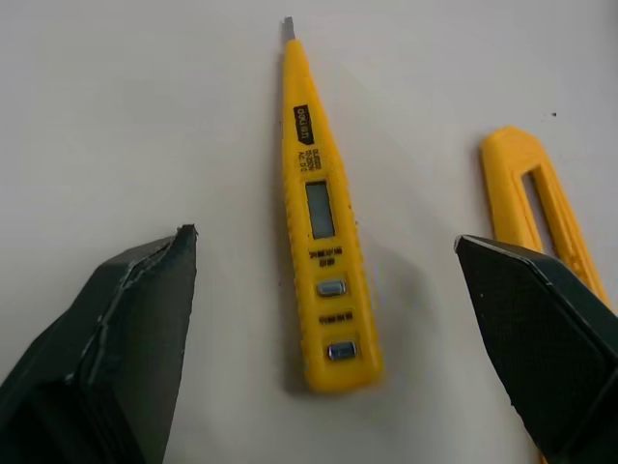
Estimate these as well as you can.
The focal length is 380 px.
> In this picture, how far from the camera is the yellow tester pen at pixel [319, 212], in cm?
9.9 centimetres
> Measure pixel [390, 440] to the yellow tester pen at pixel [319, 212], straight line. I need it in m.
0.058 metres
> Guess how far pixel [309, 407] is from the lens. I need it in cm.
8.9 centimetres
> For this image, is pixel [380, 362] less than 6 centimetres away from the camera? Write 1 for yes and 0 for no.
0
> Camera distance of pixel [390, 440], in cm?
8.9 centimetres
